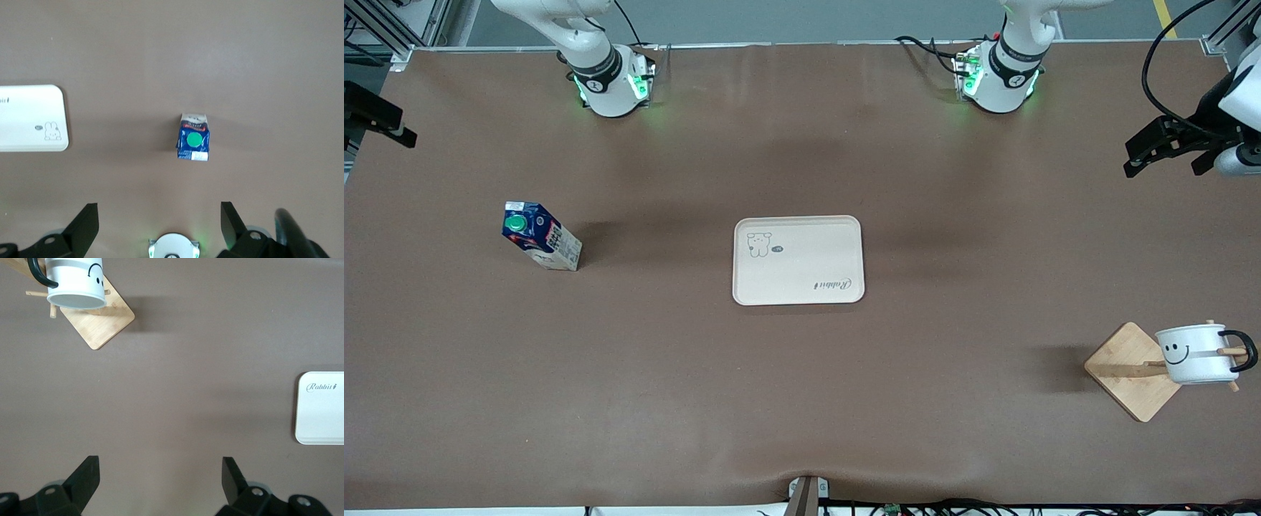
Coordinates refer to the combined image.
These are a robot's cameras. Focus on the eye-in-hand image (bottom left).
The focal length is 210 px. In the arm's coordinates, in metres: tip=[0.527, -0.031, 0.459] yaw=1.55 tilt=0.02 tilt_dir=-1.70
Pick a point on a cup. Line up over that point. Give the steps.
Cup: at (75, 281)
Spot straight below the gripper: (174, 397)
Gap right in the image: about -0.140 m
Gap up in the image: about 0.214 m
Image right, in the arm's axes = (cos(yaw), sin(yaw)) = (cos(1.55), sin(1.55)) = (0.021, 1.000)
Image up, in the arm's axes = (-sin(yaw), cos(yaw)) = (-1.000, 0.021)
Move = gap right * image right + gap up * image up = -0.140 * (0.021, 1.000) + 0.214 * (-1.000, 0.021) = (-0.217, -0.136) m
Target = tip + move = (0.527, -0.031) + (-0.217, -0.136) = (0.310, -0.167) m
Distance to move = sqrt((-0.217)^2 + (-0.136)^2) = 0.256 m
Lined up to begin with (within 0.02 m)? 0.256 >= 0.02, so no
